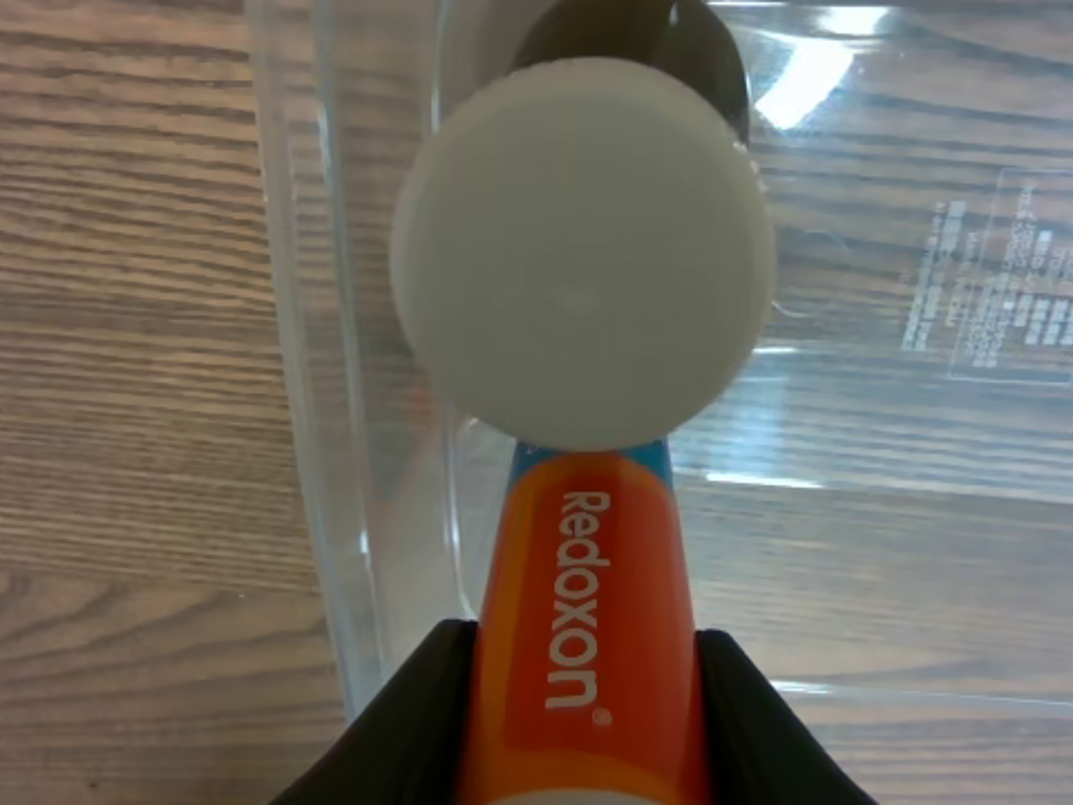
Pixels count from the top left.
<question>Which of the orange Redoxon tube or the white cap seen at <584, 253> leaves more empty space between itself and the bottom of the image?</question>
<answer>the white cap</answer>
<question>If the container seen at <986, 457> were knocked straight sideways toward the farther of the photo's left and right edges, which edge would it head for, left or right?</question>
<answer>left</answer>
